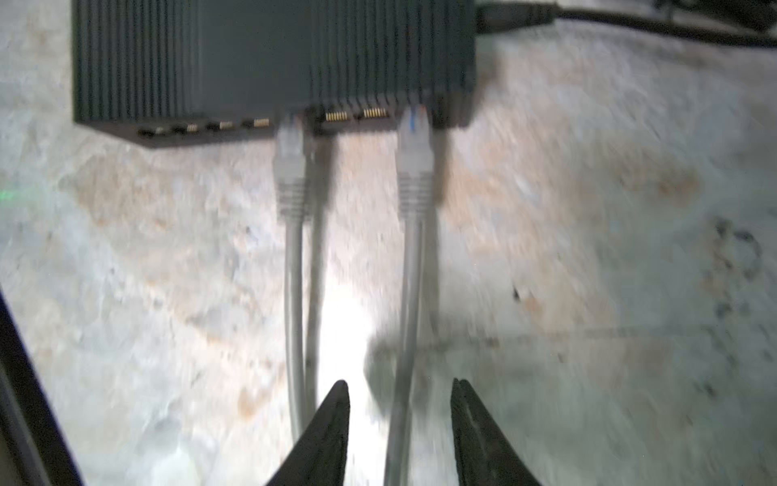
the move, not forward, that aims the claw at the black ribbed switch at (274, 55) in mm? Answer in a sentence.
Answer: That's 39 mm to the left and 97 mm up.
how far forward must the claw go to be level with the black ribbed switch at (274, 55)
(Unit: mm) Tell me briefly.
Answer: 43 mm or so.
